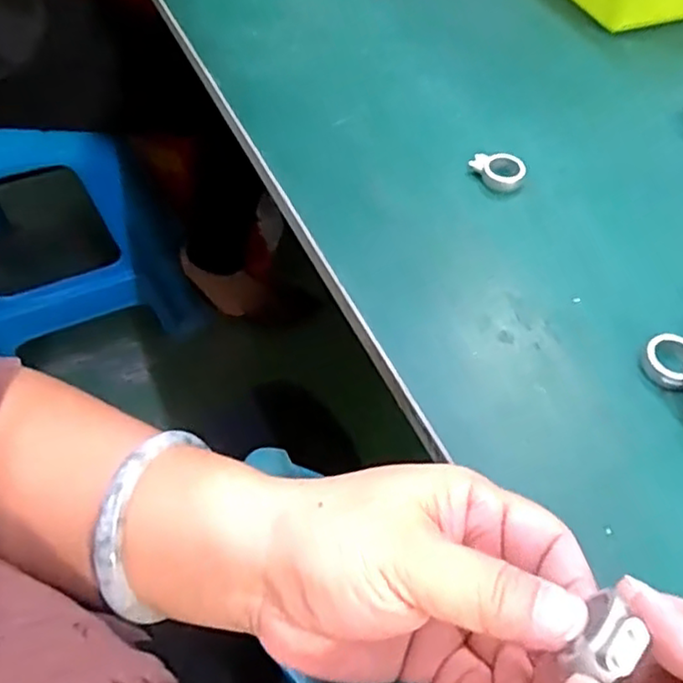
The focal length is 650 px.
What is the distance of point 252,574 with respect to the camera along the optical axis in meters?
0.231

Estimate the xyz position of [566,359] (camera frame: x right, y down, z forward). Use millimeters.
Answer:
(115, 8, 325)

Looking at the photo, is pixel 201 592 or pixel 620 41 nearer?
pixel 201 592

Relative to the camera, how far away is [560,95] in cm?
44.2

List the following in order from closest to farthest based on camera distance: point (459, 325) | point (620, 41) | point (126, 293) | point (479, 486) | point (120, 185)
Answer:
point (479, 486) < point (459, 325) < point (620, 41) < point (120, 185) < point (126, 293)

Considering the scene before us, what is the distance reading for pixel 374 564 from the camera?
210 millimetres

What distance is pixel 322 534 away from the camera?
22.0 centimetres

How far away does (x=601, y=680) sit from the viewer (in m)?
0.184

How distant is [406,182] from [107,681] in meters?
0.284

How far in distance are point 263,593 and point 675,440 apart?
0.190 m

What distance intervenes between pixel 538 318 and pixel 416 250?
78 millimetres

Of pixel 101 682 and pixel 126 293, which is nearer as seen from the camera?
pixel 101 682

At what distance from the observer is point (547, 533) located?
0.754 feet

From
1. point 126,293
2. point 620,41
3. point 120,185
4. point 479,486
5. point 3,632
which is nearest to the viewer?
point 3,632

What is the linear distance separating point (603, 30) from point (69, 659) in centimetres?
53.4

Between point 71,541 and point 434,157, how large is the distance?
0.924 feet

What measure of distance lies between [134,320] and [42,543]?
0.889m

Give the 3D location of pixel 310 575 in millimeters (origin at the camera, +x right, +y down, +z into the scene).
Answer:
(-8, 70, 216)

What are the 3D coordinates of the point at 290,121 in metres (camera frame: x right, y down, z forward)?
(-0.034, -0.151, 0.429)

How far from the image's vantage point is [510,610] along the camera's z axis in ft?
0.665

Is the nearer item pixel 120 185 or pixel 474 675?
pixel 474 675

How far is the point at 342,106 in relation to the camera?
0.429 meters

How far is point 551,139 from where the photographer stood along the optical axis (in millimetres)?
415
